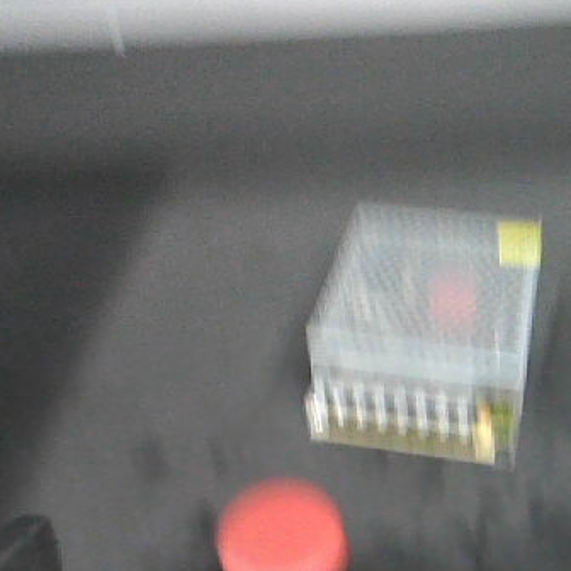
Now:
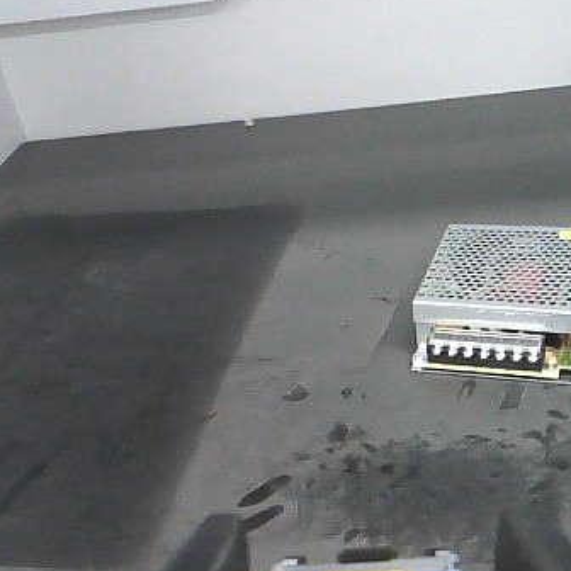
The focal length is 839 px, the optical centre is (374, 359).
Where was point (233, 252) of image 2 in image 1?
[90, 237]
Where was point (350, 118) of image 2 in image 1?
[249, 50]
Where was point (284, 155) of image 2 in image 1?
[165, 98]
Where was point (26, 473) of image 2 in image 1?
out of view
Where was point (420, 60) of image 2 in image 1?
out of view
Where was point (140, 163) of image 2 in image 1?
out of view
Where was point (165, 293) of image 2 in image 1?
out of view
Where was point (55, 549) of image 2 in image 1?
out of view
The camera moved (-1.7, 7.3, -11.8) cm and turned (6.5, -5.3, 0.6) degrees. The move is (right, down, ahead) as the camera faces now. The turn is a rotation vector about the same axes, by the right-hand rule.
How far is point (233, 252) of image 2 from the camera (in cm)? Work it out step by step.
Match in image 1: (90, 237)
Lens distortion: small
Corrected for the turn = (90, 237) rotated by (-6.5, 5.3, -0.6) degrees = (176, 337)
Disparity in y = 337 - 252 = 85 px
Pixels from centre = 337 - 359 = -22 px
Depth = (focal length * move down - pixels from centre * move ahead) / disparity = (839 * 7.3 - (-22) * (-11.8)) / 85 = (6124.7 - 259.6) / 85 = 5865.1 / 85 = 69.0 cm
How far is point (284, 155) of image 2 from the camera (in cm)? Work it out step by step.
Match in image 1: (165, 98)
Lens distortion: small
Corrected for the turn = (165, 98) rotated by (-6.5, 5.3, -0.6) degrees = (248, 205)
Disparity in y = 205 - 155 = 50 px
Pixels from centre = 205 - 359 = -154 px
Depth = (focal length * move down - pixels from centre * move ahead) / disparity = (839 * 7.3 - (-154) * (-11.8)) / 50 = (6124.7 - 1817.2) / 50 = 4307.5 / 50 = 86.2 cm
